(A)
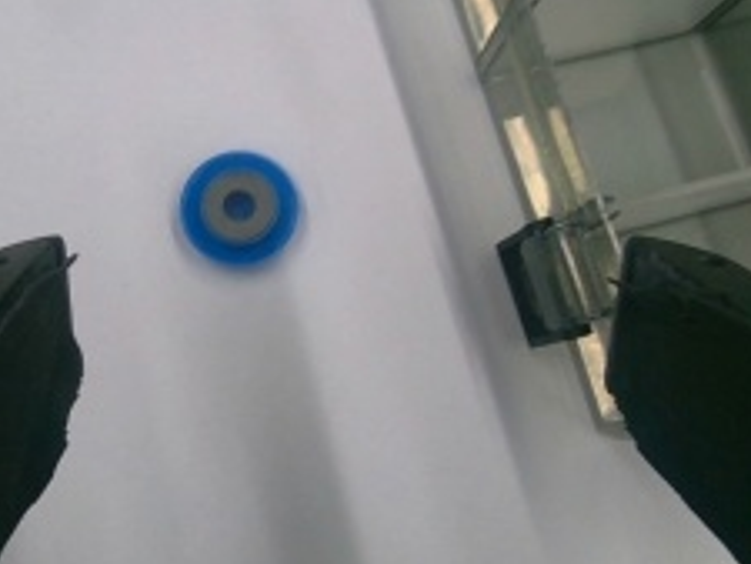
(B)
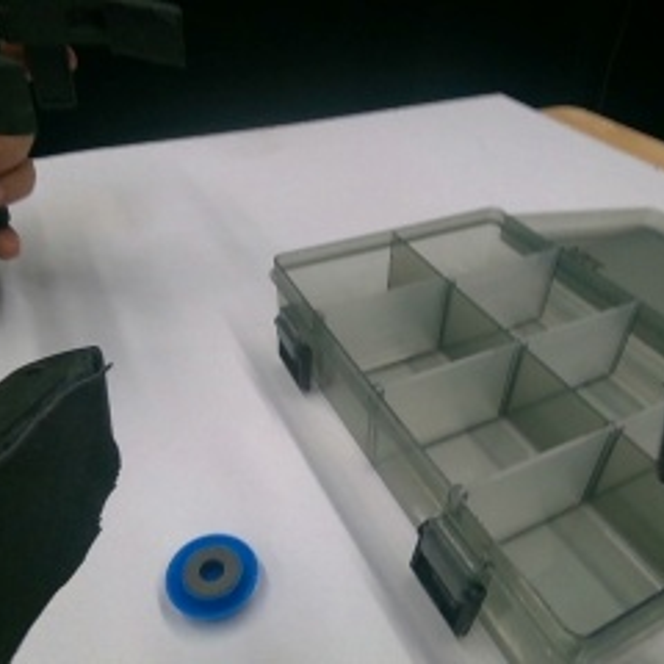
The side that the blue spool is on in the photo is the left.
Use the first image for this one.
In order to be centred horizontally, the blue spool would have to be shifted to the right.
